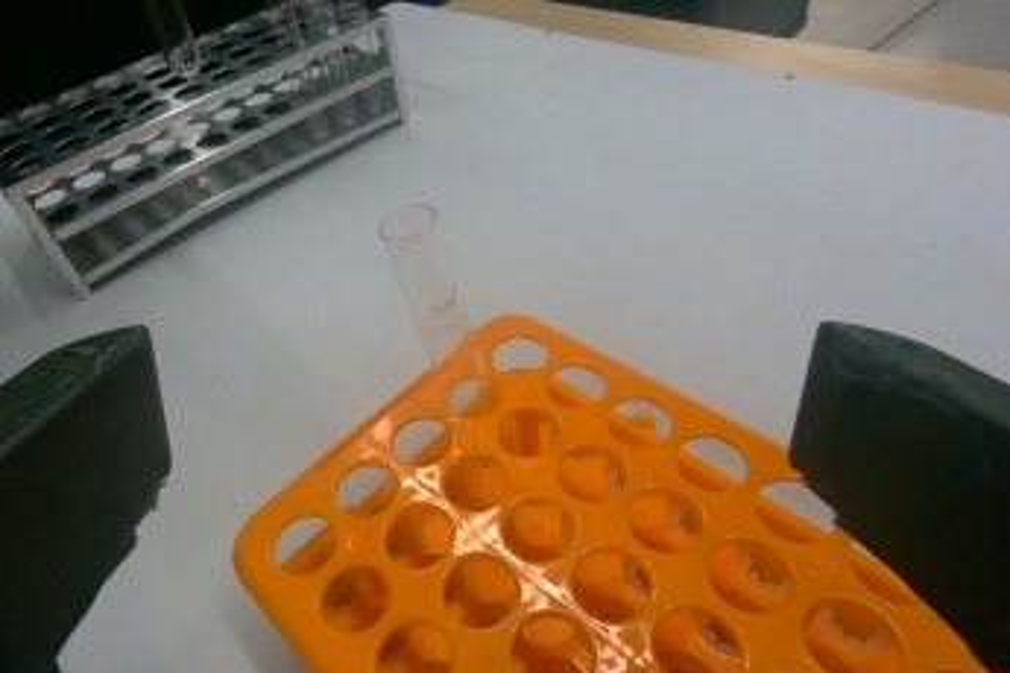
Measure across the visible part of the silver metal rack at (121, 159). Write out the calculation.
True span ≈ 23.8 cm
Edges: (23, 215), (394, 63)
Apparent span = √((394 - 23)² + (215 - 63)²) = 401 px
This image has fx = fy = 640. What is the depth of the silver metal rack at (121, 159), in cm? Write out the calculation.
Depth = focal length × true span / apparent span = 640 × 23.8 / 401 = 38.0 cm
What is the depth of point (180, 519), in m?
0.24
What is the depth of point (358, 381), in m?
0.28
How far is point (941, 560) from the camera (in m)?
0.07
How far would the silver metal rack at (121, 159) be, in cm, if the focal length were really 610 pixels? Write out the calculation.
Depth = focal length × true span / apparent span = 610 × 23.8 / 401 = 36.2 cm
